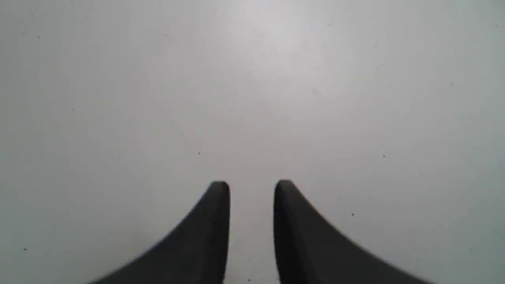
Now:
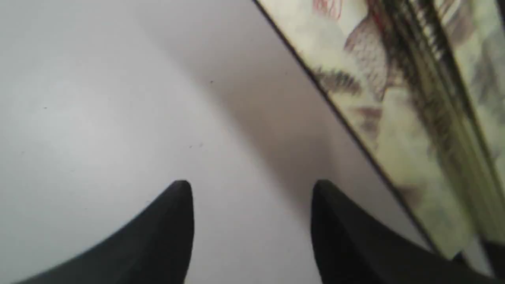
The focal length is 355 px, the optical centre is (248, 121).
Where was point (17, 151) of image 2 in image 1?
[314, 19]
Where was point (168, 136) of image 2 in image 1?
[463, 13]
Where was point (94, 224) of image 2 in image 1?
[386, 103]
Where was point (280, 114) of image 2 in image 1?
out of view
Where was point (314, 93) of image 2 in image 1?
out of view
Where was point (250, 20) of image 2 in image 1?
out of view
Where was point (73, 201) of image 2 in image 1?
[365, 76]
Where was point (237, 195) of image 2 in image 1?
out of view
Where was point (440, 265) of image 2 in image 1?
on the gripper
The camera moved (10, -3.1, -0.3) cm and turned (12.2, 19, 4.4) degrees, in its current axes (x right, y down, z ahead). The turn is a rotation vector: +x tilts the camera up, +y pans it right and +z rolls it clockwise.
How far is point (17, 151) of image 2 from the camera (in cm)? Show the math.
Match in image 1: (314, 19)
Lens distortion: small
Corrected for the turn = (314, 19) rotated by (-12.2, -19, -4.4) degrees = (190, 98)
Disparity in x = 190 − 17 = 173 px
Pixels from centre = 190 − 248 = -58 px
Depth = (focal length × move right − pixels from centre × move ahead) / disparity = (355 × 10 − (-58) × (-0.3)) / 173 = (3550 − 17.4) / 173 = 3532.6 / 173 = 20.4 cm
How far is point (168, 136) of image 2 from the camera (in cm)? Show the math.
Match in image 1: (463, 13)
Lens distortion: small
Corrected for the turn = (463, 13) rotated by (-12.2, -19, -4.4) degrees = (315, 91)
Disparity in x = 315 − 168 = 147 px
Pixels from centre = 315 − 248 = 67 px
Depth = (focal length × move right − pixels from centre × move ahead) / disparity = (355 × 10 − 67 × (-0.3)) / 147 = (3550 − (-20.1)) / 147 = 3570.1 / 147 = 24.3 cm
